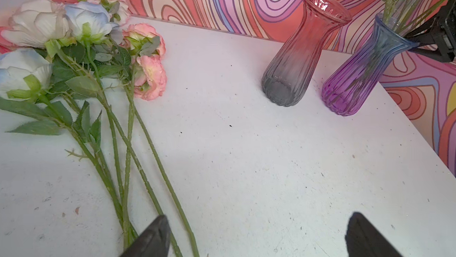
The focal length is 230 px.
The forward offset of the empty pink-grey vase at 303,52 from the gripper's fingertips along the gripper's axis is 376 mm.
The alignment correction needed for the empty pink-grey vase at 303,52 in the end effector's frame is 96 mm right and 41 mm down.
